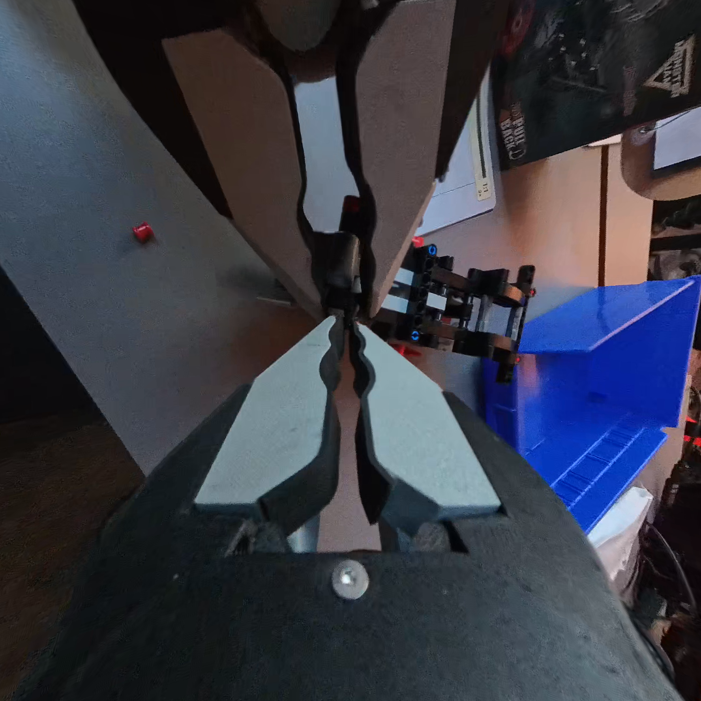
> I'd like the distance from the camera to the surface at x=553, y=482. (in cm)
38 cm.
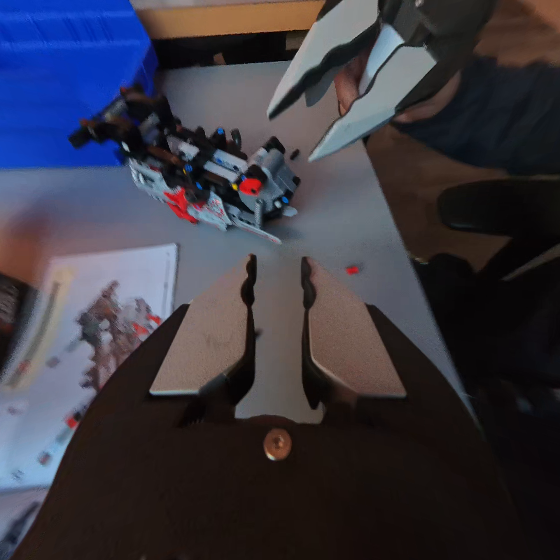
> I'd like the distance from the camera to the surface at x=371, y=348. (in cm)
8 cm.
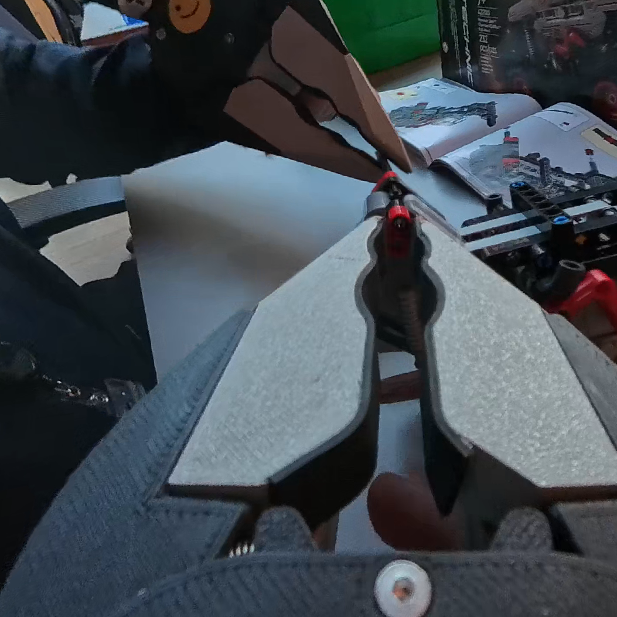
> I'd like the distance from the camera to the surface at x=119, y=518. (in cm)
7 cm.
